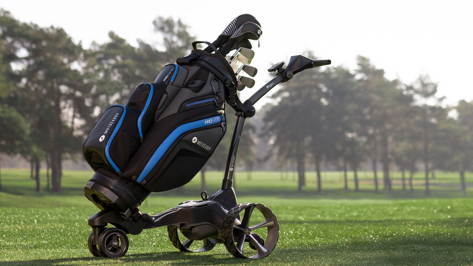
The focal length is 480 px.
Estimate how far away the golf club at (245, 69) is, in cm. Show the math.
Edge pixels: (237, 70), (256, 73)
Physical size ≈ 24.0 cm
Size in pixels = sqrt((256 - 237)^2 + (73 - 70)^2) = 19 px
Depth = focal length * physical size / size in pixels = 480 * 24.0 / 19 = 606.3 cm
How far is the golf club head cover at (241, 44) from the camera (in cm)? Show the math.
Edge pixels: (231, 48), (252, 47)
Physical size ≈ 25.3 cm
Size in pixels = sqrt((252 - 231)^2 + (48 - 47)^2) = 21 px
Depth = focal length * physical size / size in pixels = 480 * 25.3 / 21 = 578.3 cm
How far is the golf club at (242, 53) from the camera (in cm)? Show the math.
Edge pixels: (230, 56), (253, 58)
Physical size ≈ 26.6 cm
Size in pixels = sqrt((253 - 230)^2 + (58 - 56)^2) = 23 px
Depth = focal length * physical size / size in pixels = 480 * 26.6 / 23 = 555.1 cm
